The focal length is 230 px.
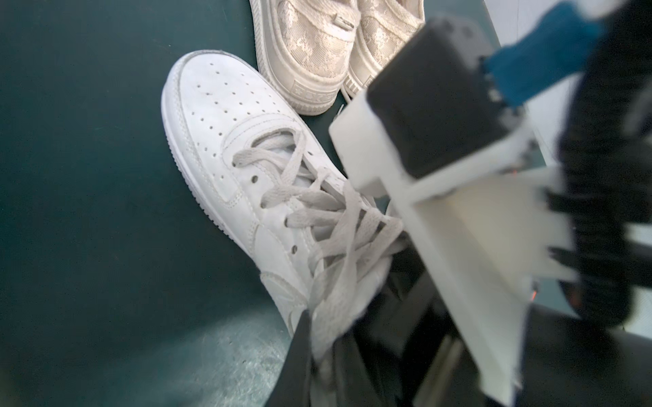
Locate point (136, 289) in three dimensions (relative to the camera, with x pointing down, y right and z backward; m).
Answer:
(0.050, -0.111, -0.135)

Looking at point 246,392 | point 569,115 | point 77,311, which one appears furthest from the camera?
point 246,392

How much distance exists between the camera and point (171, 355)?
0.445 feet

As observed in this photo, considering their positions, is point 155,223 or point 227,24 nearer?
point 155,223

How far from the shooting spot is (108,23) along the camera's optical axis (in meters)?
0.16

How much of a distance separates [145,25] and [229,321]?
0.21 meters

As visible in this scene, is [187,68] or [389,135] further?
[187,68]

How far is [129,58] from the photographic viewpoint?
0.529ft

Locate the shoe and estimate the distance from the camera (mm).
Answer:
(229, 141), 142 mm

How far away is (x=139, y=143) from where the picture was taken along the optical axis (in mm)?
153

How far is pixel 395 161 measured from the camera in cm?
7.0

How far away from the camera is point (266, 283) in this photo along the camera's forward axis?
11.7 centimetres

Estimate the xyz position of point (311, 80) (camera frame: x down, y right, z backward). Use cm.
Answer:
(-8.8, -1.0, -17.9)

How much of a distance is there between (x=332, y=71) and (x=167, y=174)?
0.14 meters

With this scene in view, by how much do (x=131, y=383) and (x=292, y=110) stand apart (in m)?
0.18

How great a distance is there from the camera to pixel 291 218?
114mm

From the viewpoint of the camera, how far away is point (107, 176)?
141 mm
